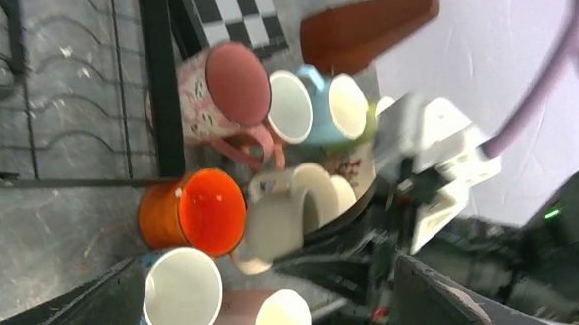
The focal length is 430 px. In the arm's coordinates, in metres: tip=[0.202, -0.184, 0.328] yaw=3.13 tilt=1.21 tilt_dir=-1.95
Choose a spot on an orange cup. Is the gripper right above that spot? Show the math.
Orange cup: at (190, 213)
Spot straight below the gripper: (14, 283)
Offset right in the picture: about 0.135 m
Offset up in the picture: about 0.070 m
Picture right, in the arm's axes = (cos(yaw), sin(yaw)) = (cos(3.13), sin(3.13)) = (-1.000, 0.012)
Picture up, in the arm's axes = (-sin(yaw), cos(yaw)) = (-0.012, -1.000)
Move = offset right * picture right + offset up * picture up = 0.135 * (-1.000, 0.012) + 0.070 * (-0.012, -1.000) = (-0.136, -0.068) m
Goal = tip + move = (0.202, -0.184) + (-0.136, -0.068) = (0.066, -0.252) m
Length of the move = sqrt((-0.136)^2 + (-0.068)^2) = 0.152 m
Lined up (within 0.02 m)? 0.152 >= 0.02, so no
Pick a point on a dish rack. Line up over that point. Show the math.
Dish rack: at (6, 66)
Spot straight below the gripper: (14, 283)
Offset right in the picture: about -0.030 m
Offset up in the picture: about 0.183 m
Picture right, in the arm's axes = (cos(yaw), sin(yaw)) = (cos(3.13), sin(3.13)) = (-1.000, 0.012)
Picture up, in the arm's axes = (-sin(yaw), cos(yaw)) = (-0.012, -1.000)
Move = offset right * picture right + offset up * picture up = -0.030 * (-1.000, 0.012) + 0.183 * (-0.012, -1.000) = (0.028, -0.183) m
Goal = tip + move = (0.202, -0.184) + (0.028, -0.183) = (0.230, -0.367) m
Length of the move = sqrt(0.028^2 + (-0.183)^2) = 0.185 m
Already lined up (within 0.02 m)? 0.185 >= 0.02, so no
